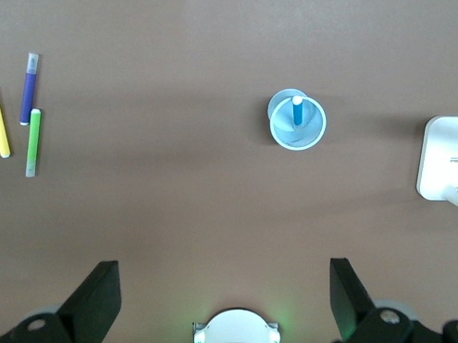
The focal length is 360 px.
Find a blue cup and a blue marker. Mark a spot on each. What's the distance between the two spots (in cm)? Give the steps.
Blue cup: at (296, 137), depth ≈ 63.4 cm
Blue marker: at (33, 58), depth ≈ 62.6 cm
Gap in the image plane ≈ 48.4 cm
Depth gap = 63.4 - 62.6 = 0.8 cm
Distance = √(gap in the image plane² + depth gap²) = √(48.4² + 0.8²) = 48.4 cm
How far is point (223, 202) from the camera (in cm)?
71.1
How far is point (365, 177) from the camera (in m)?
0.705
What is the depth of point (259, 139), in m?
0.680
